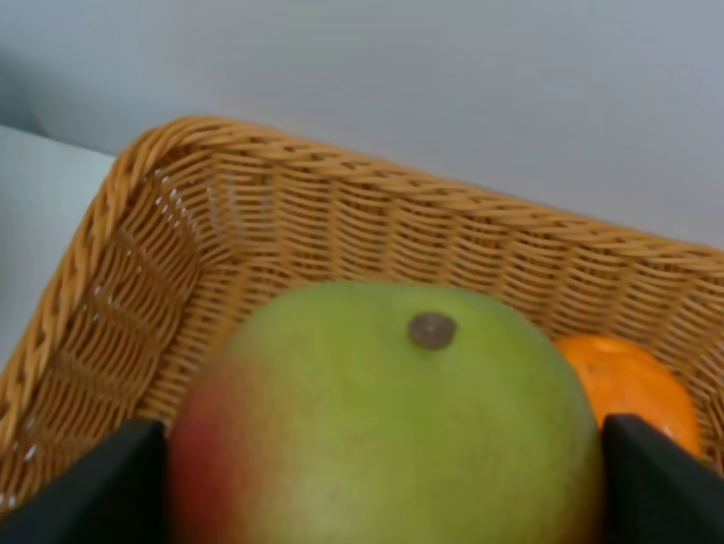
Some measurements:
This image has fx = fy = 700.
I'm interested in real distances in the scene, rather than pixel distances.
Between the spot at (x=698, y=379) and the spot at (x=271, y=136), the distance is 8.2 inches.
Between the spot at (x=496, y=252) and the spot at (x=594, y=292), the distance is 1.7 inches.
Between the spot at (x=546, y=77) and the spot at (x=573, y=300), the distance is 3.8 inches.
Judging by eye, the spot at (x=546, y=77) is 9.7 inches from the camera.
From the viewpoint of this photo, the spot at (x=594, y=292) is 11.4 inches away.
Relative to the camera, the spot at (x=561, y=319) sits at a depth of 11.8 inches.
